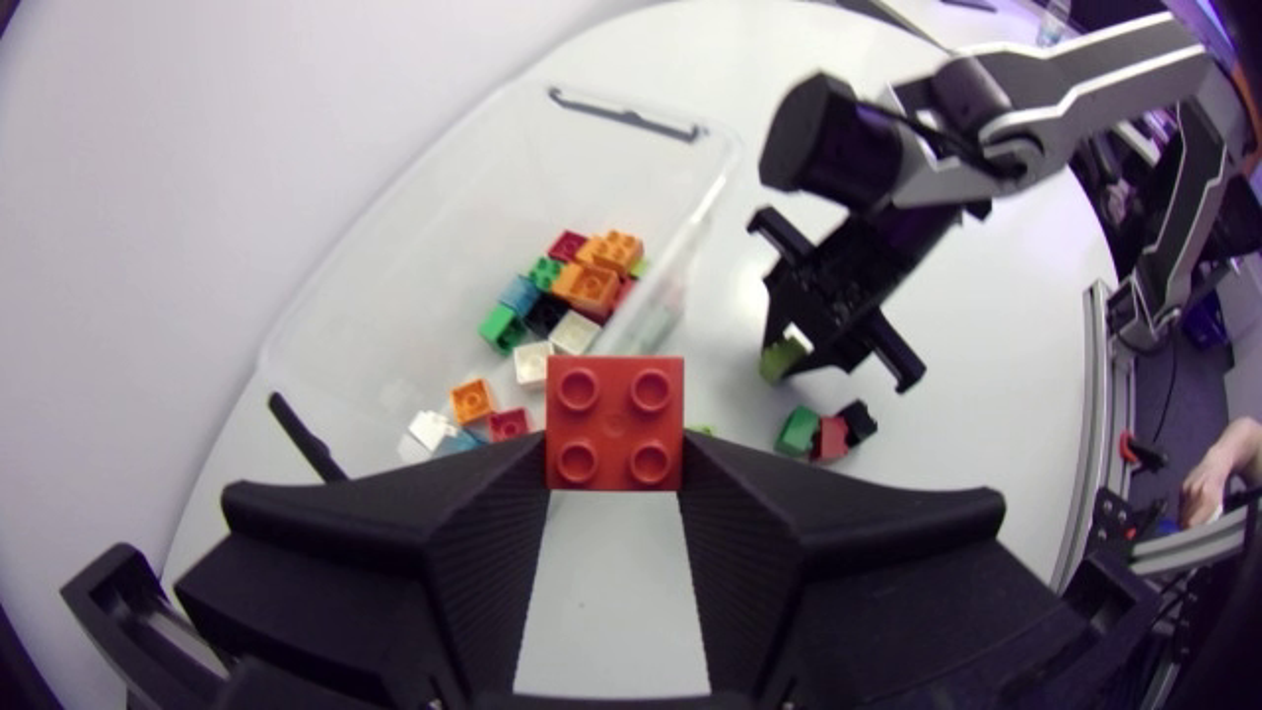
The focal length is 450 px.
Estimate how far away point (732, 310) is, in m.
0.383
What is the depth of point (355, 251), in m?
0.245
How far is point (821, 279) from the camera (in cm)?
24.0
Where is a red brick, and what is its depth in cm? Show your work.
Position in the image: (616, 413)
Edge pixels: (614, 355), (614, 490)
Size in the image = 490 − 355 = 135 px
Actual size ≈ 3.1 cm
Depth = focal length × actual size ÷ size in the image = 450 × 3.1 ÷ 135 = 10.3 cm
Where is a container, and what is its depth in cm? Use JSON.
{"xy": [622, 115], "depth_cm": 28.1}
